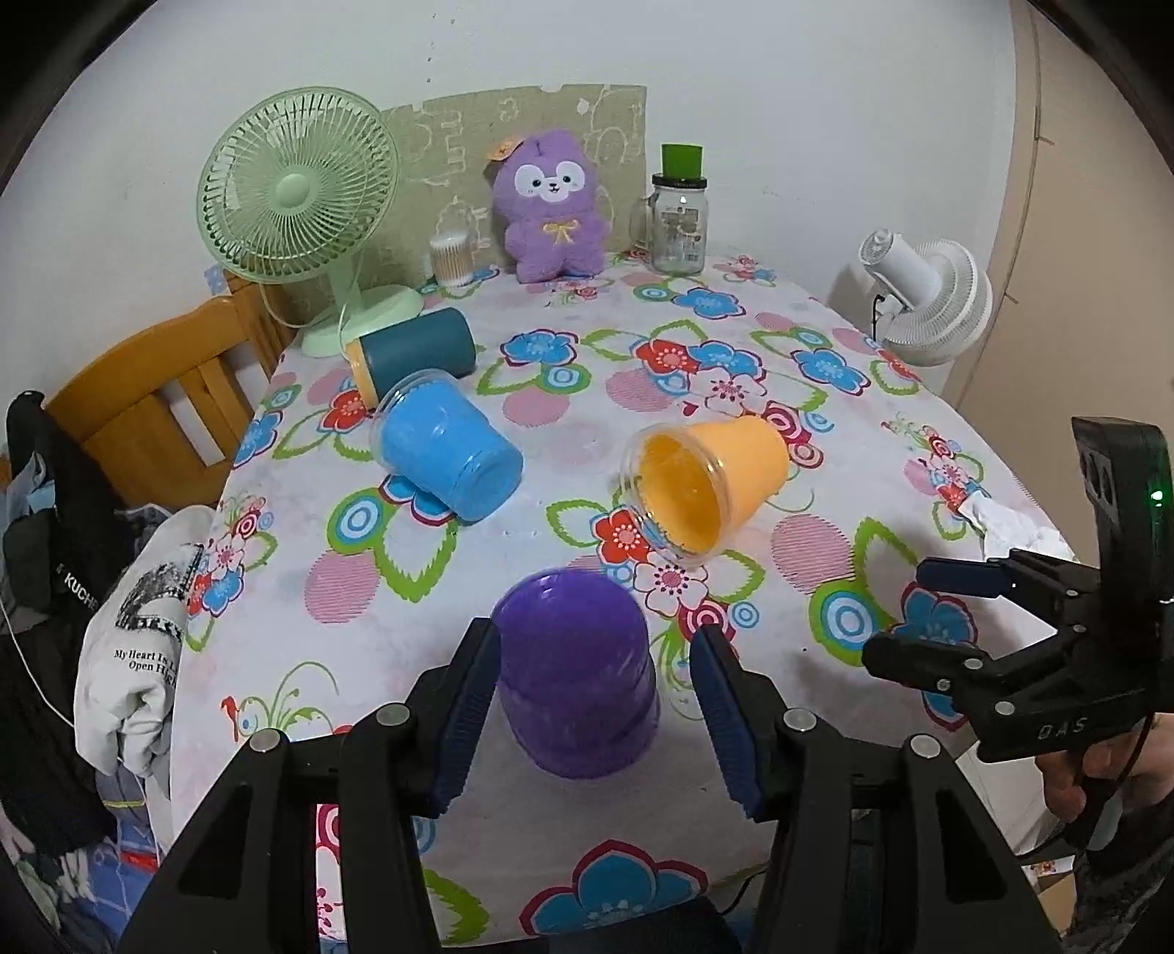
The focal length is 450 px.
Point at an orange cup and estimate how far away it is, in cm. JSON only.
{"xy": [731, 478], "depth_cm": 21.0}
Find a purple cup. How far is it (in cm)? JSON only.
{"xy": [577, 687], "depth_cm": 13.0}
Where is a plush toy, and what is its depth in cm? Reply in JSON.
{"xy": [544, 187], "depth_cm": 46.3}
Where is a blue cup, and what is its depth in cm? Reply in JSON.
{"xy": [430, 435], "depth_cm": 24.8}
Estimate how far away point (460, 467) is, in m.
0.244
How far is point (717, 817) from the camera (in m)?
0.161
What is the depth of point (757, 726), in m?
0.074
